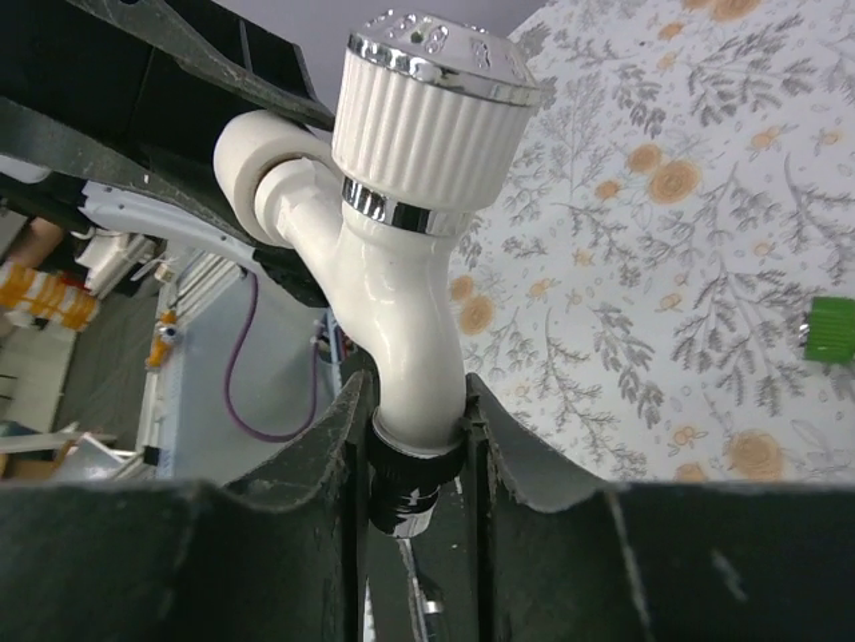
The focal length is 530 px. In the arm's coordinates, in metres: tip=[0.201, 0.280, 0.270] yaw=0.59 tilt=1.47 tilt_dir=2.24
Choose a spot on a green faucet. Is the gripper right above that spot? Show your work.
Green faucet: at (831, 328)
Going straight down, the gripper lands at: (671, 525)
Offset right in the image ≈ 0.116 m
Offset up in the image ≈ 0.080 m
Image right, in the arm's axes = (cos(yaw), sin(yaw)) = (cos(0.59), sin(0.59)) = (0.831, 0.556)
Image up, in the arm's axes = (-sin(yaw), cos(yaw)) = (-0.556, 0.831)
Move = offset right · image right + offset up · image up = 0.116 · (0.831, 0.556) + 0.080 · (-0.556, 0.831) = (0.052, 0.131) m
Goal = tip + move = (0.201, 0.280) + (0.052, 0.131) = (0.253, 0.411) m
Length of the move = √(0.052² + 0.131²) = 0.141 m
Lined up (within 0.02 m)? 0.141 ≥ 0.02, so no
